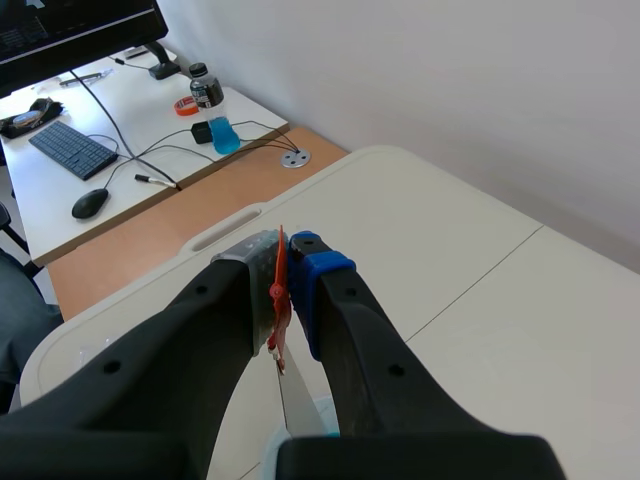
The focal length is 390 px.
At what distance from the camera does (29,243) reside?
2.928 feet

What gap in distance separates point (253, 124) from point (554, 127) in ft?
2.572

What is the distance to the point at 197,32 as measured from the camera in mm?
1305

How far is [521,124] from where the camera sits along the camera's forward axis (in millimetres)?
561

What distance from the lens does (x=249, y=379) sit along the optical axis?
1.222 feet

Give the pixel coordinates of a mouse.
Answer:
[91, 203]

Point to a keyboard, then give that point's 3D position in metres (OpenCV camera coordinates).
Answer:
[75, 150], at (-0.729, -0.255, 1.128)

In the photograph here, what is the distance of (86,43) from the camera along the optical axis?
113.1 centimetres

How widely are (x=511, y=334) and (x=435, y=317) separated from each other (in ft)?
0.230

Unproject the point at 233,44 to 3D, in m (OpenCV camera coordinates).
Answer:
(-0.271, -0.570, 1.145)

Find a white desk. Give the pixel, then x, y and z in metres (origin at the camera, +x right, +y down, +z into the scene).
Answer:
[45,225], at (-0.674, -0.030, 0.930)

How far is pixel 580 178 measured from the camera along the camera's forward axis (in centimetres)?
53.3

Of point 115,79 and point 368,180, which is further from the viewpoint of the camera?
point 115,79

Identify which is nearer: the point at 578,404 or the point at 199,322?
the point at 199,322

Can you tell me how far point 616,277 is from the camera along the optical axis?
1.257 ft

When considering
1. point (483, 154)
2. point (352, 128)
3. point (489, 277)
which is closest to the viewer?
point (489, 277)

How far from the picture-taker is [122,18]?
114.5 cm

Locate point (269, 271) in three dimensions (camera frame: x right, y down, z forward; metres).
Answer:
(-0.017, 0.010, 0.116)

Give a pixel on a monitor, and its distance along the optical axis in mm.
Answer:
(81, 24), 1100 mm

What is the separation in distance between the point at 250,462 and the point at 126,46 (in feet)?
4.230

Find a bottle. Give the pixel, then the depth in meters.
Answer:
(207,90), 0.897 meters

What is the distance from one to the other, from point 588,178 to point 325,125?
622 mm
